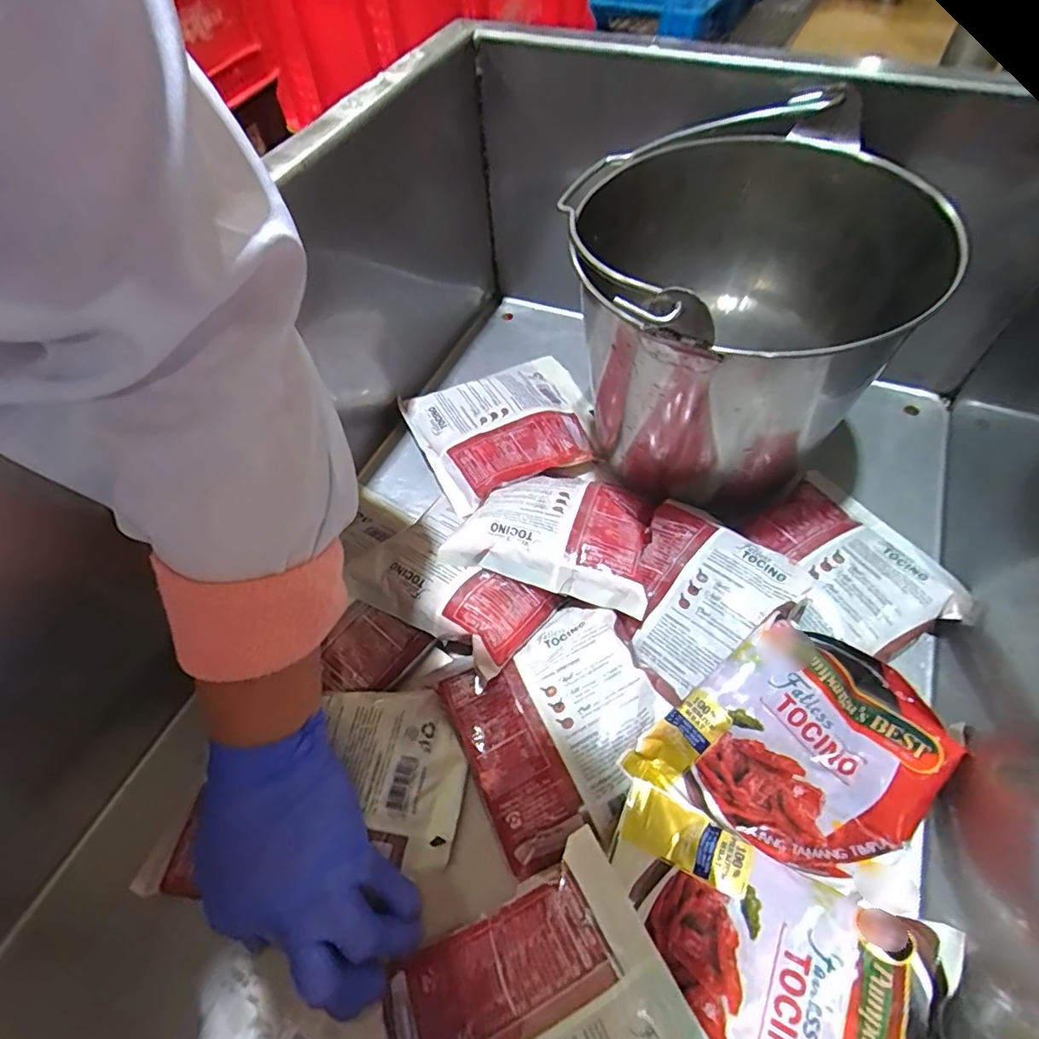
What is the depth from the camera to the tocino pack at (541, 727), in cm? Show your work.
Opposite edges: (523, 648), (608, 843)
Actual size across the line of sight ~ 13.4 cm
Size in pixels = sqrt((608 - 523)**2 + (843 - 648)**2) = 213 px
Focal length ~ 560 px
Depth = focal length * actual size / size in pixels = 560 * 13.4 / 213 = 35.2 cm
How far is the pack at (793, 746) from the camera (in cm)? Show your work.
Opposite edges: (697, 687), (924, 818)
Actual size across the line of sight ~ 15.3 cm
Size in pixels = sqrt((924 - 697)**2 + (818 - 687)**2) = 262 px
Depth = focal length * actual size / size in pixels = 560 * 15.3 / 262 = 32.7 cm
